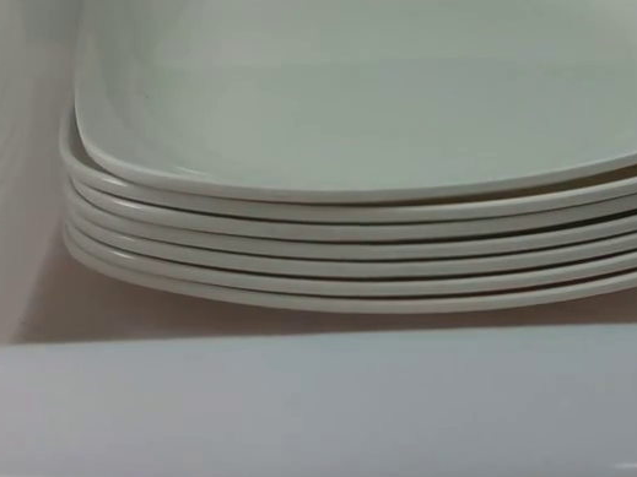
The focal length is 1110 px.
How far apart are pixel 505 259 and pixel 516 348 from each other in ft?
0.635

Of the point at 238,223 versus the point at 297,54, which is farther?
the point at 297,54

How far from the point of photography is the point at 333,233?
1.106ft

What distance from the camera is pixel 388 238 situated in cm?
33.7

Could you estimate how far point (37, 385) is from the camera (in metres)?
0.153

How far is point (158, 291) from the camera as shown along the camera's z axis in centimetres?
39.3

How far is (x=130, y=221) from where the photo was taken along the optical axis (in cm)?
35.5

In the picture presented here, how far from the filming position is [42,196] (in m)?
0.421

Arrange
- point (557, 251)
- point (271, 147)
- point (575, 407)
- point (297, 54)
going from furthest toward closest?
point (297, 54) > point (271, 147) > point (557, 251) > point (575, 407)

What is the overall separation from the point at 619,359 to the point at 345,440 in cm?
3.9

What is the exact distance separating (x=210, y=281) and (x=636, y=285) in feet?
0.445

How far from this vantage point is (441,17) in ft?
1.565

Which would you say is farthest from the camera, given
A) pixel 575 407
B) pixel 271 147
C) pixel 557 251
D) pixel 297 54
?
pixel 297 54

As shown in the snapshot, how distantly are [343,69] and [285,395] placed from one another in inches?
12.20

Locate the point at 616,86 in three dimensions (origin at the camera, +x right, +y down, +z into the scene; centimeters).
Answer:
(11.3, -5.8, 41.3)

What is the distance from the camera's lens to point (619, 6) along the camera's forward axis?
1.507ft

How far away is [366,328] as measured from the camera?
364 millimetres

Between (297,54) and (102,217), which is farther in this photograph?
(297,54)

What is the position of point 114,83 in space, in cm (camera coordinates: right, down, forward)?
(-7.4, -5.7, 41.5)

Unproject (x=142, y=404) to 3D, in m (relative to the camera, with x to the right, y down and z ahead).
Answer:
(-0.023, 0.022, 0.148)

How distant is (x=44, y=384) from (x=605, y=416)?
2.93 inches

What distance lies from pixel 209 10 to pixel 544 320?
0.705 ft
